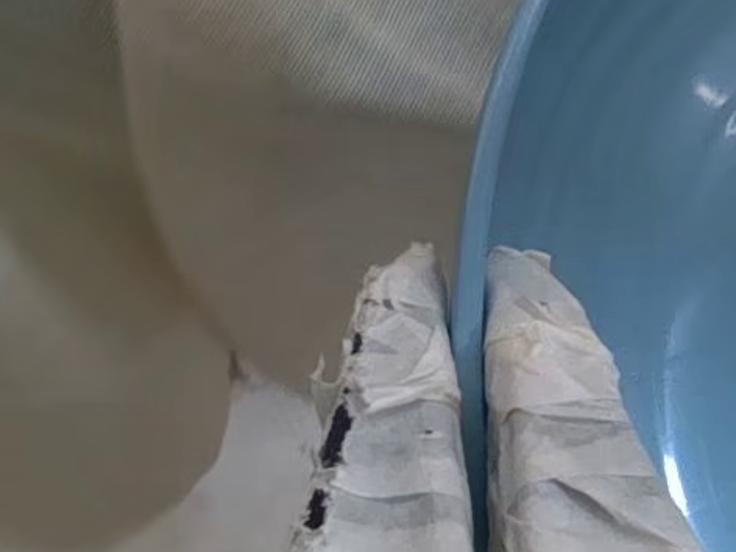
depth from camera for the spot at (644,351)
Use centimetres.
Roughly 16.2 cm.
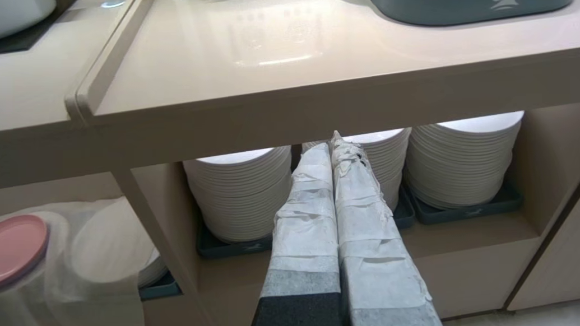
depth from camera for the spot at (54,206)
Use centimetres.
Roughly 95.4 cm.
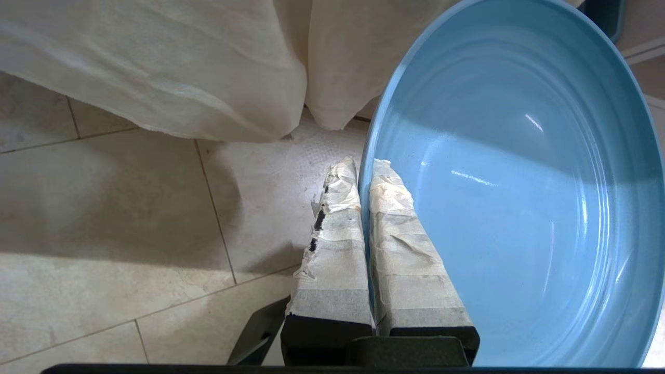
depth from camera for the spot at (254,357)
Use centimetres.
Roughly 43.3 cm.
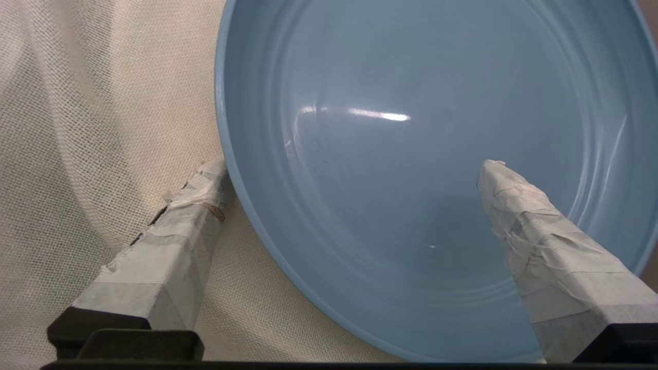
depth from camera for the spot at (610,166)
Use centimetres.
Roughly 17.1 cm.
